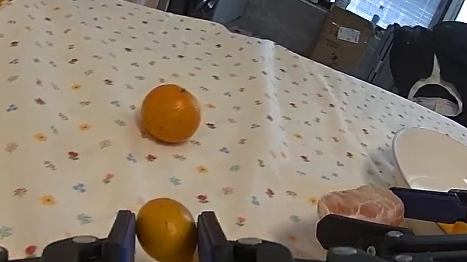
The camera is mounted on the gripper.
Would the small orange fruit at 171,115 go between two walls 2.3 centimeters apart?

nope

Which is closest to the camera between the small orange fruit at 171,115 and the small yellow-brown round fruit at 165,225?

the small yellow-brown round fruit

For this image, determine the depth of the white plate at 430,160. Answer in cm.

roughly 37.0 centimeters

